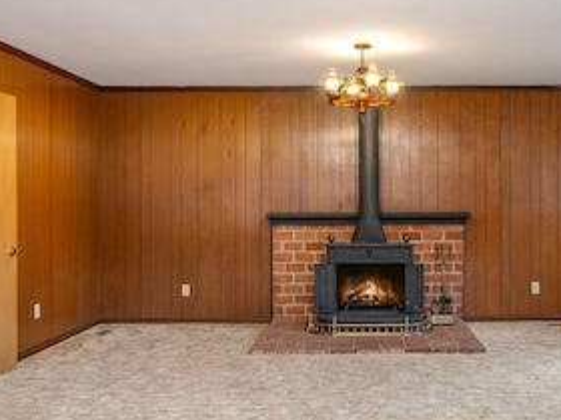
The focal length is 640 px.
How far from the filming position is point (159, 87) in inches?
259

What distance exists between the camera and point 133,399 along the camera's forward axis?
413 cm

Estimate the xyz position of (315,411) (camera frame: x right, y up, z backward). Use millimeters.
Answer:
(220, -1163, -3737)

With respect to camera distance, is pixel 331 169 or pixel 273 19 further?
pixel 331 169

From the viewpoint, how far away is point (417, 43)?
454 cm

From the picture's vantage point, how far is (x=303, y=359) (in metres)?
4.99

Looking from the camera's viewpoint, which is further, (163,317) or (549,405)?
(163,317)

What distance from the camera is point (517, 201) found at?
6.19 m

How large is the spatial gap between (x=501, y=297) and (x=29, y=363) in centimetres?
425

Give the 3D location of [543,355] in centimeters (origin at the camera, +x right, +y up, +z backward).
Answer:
(208, -114, -481)

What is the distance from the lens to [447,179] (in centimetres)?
629

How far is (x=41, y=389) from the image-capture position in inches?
175

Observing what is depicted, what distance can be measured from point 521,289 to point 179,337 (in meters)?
3.35

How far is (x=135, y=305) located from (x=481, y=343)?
11.3ft

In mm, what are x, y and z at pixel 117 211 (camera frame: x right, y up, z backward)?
(-1599, -1, -6699)

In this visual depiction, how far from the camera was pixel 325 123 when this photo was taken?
252 inches

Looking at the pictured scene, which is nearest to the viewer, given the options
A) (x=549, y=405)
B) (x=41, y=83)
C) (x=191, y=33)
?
(x=549, y=405)

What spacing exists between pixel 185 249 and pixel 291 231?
43.5 inches

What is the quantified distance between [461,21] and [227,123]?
122 inches

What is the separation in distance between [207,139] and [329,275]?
1.90 m

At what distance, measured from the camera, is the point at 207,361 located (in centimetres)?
505

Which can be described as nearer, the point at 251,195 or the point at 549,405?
the point at 549,405

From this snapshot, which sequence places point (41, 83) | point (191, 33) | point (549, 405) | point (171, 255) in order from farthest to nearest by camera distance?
point (171, 255) → point (41, 83) → point (191, 33) → point (549, 405)
